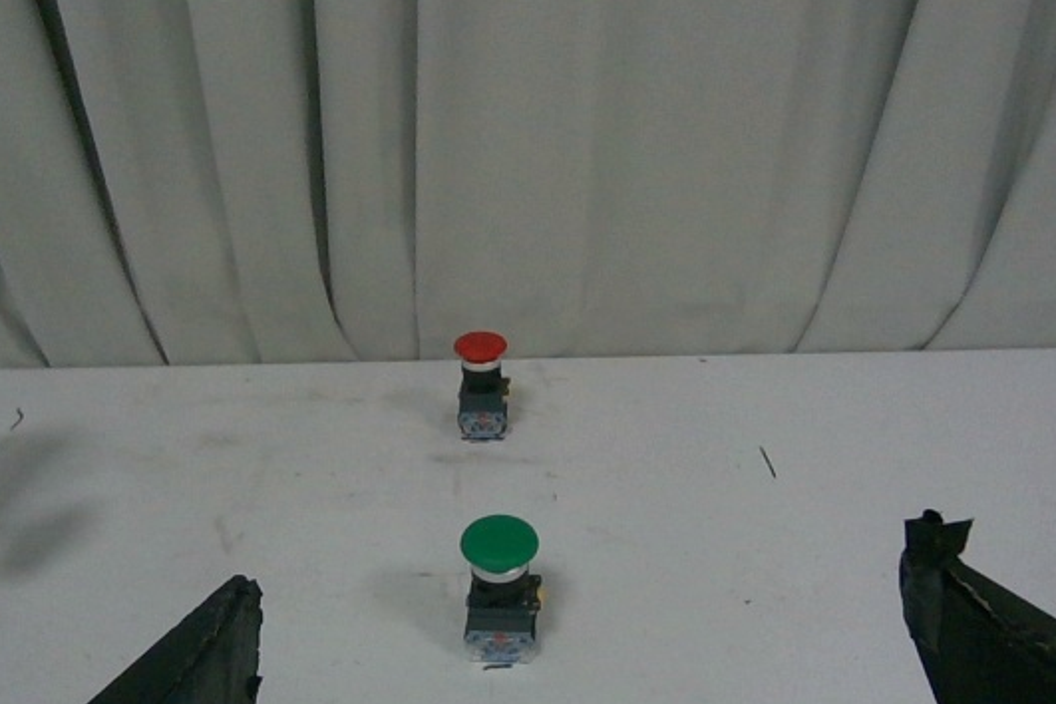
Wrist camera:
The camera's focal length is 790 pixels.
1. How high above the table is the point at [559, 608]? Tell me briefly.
Relative to the table, the height of the point at [559, 608] is 0 millimeters.
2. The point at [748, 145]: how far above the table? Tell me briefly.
Relative to the table, the height of the point at [748, 145] is 190 millimeters.
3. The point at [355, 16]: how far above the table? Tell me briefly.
Relative to the table, the height of the point at [355, 16] is 286 millimeters.
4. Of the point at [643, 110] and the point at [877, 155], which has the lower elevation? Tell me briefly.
The one that's lower is the point at [877, 155].
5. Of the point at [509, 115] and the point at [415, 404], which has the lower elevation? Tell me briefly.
The one that's lower is the point at [415, 404].
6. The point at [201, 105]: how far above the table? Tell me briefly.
Measured up from the table, the point at [201, 105] is at 229 millimeters.
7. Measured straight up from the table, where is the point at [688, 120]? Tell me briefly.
Measured up from the table, the point at [688, 120] is at 209 millimeters.
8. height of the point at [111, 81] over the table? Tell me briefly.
Relative to the table, the height of the point at [111, 81] is 251 millimeters.
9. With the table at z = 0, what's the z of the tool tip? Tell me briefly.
To bring its tips level with the table, the hand must descend 264 millimeters.
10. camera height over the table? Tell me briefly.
The lens's height over the table is 335 millimeters.
